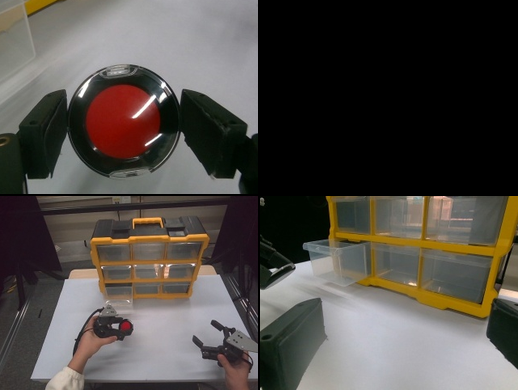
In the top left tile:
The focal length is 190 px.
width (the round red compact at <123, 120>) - 5.1 centimetres
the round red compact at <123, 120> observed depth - 8.4 centimetres
